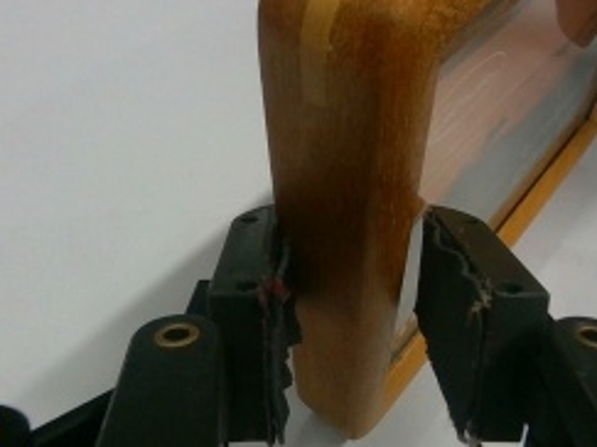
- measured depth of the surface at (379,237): 0.083 m.
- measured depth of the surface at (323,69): 0.072 m.
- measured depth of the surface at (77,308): 0.172 m.
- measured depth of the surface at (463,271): 0.080 m.
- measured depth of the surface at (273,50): 0.076 m.
